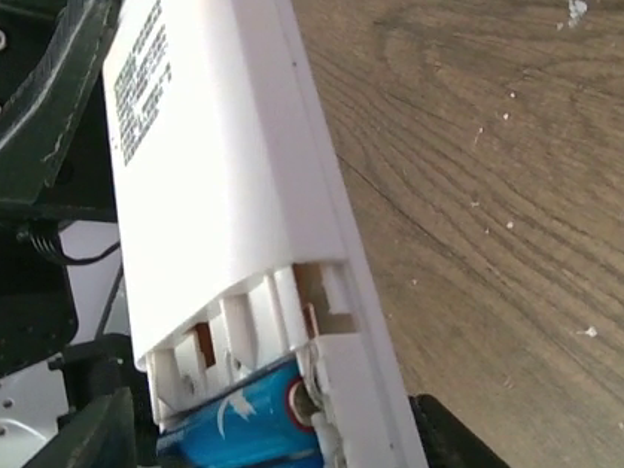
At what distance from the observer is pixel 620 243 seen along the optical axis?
0.277 metres

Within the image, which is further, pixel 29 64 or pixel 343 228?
pixel 29 64

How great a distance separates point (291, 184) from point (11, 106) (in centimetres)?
9.6

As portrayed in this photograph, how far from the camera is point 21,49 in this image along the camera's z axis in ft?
0.512

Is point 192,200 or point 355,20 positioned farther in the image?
point 355,20

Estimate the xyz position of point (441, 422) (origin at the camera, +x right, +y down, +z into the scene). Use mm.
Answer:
(18, 26, 81)

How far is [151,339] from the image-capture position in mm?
98

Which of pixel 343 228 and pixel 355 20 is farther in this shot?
pixel 355 20

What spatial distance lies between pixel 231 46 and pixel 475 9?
30.9 centimetres

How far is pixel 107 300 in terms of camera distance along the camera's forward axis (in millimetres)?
761

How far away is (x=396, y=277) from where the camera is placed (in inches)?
15.02

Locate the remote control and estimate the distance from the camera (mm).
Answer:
[210,163], 83 mm

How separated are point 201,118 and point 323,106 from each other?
0.379 meters

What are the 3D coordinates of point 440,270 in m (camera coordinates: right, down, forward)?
(0.077, 0.022, 0.356)

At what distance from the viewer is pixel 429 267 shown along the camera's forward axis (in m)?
0.362

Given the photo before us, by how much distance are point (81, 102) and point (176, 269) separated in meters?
0.064

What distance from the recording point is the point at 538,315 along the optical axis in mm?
305

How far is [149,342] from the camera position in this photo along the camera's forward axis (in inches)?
3.89
